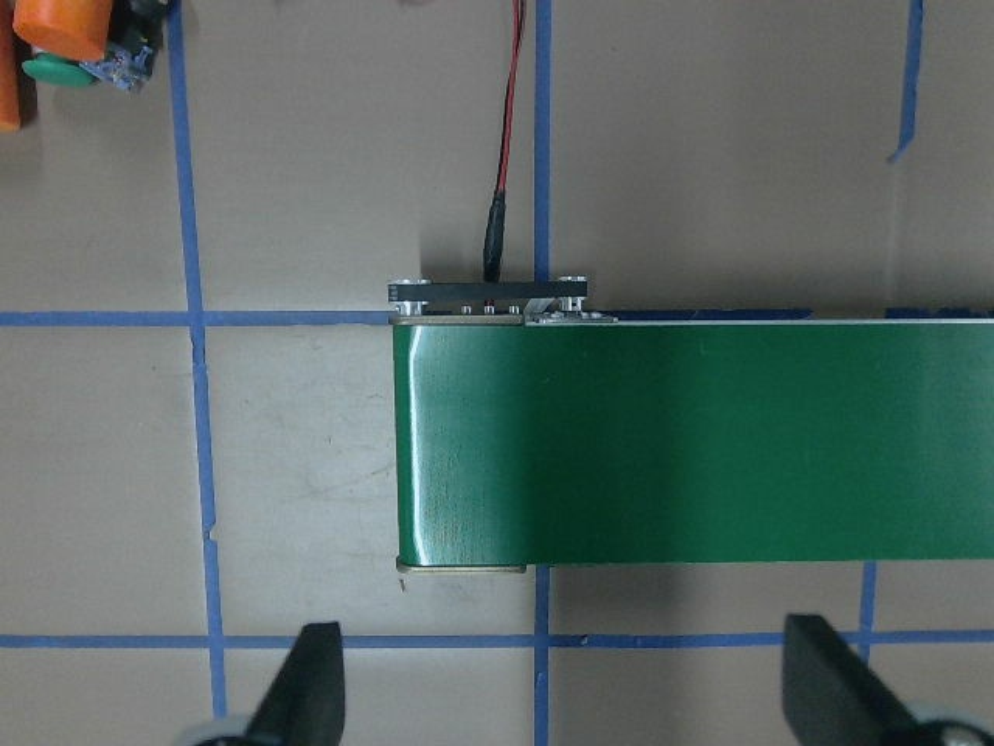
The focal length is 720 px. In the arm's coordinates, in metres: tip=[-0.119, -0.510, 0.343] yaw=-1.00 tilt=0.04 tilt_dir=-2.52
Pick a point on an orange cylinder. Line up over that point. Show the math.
Orange cylinder: at (67, 30)
Where the gripper would land: (521, 404)
Gap right in the image ≈ -0.260 m
Gap up in the image ≈ 0.220 m
Image right, in the arm's axes = (cos(yaw), sin(yaw)) = (cos(-1.00), sin(-1.00)) = (0.540, -0.841)
Image up, in the arm's axes = (-sin(yaw), cos(yaw)) = (0.841, 0.540)
Move = gap right × image right + gap up × image up = -0.260 × (0.540, -0.841) + 0.220 × (0.841, 0.540) = (0.045, 0.337) m
New position = tip + move = (-0.119, -0.510) + (0.045, 0.337) = (-0.074, -0.173) m
Length of the move = √(0.045² + 0.337²) = 0.340 m
Lined up to begin with (within 0.02 m)? 0.340 ≥ 0.02, so no
